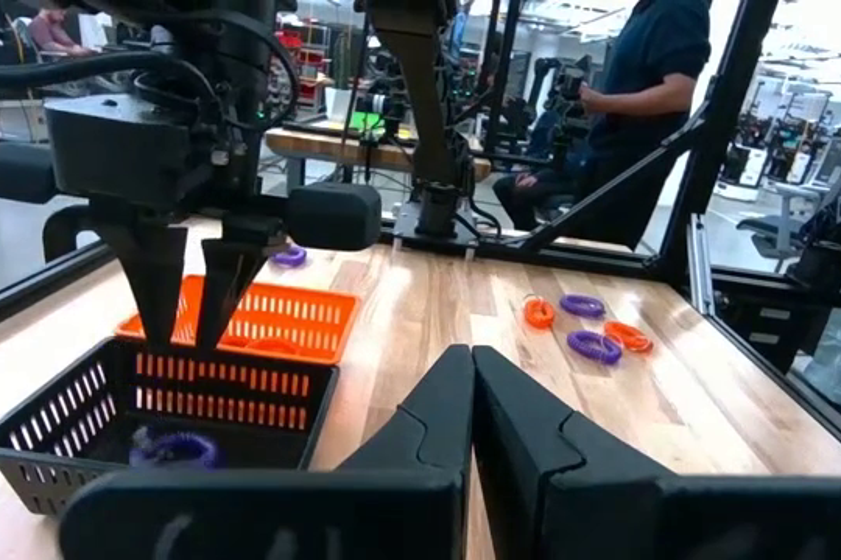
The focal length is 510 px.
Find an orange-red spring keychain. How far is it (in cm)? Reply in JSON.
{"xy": [626, 335], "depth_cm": 56.9}
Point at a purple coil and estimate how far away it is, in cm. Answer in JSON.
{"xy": [586, 341], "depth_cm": 54.4}
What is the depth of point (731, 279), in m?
0.722
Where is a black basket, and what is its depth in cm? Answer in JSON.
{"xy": [243, 399], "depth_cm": 34.6}
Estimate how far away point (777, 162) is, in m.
3.332
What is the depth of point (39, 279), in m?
0.482
